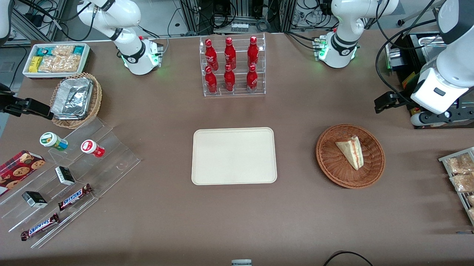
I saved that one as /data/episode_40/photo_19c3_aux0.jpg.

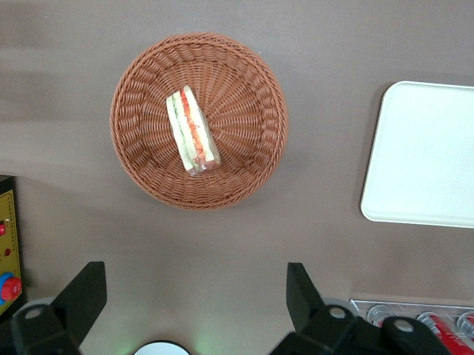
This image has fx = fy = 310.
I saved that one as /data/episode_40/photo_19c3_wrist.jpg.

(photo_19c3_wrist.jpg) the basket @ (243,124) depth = 54.9 cm
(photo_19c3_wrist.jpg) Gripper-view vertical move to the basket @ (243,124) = up
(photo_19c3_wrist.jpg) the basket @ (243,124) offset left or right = right 5.4 cm
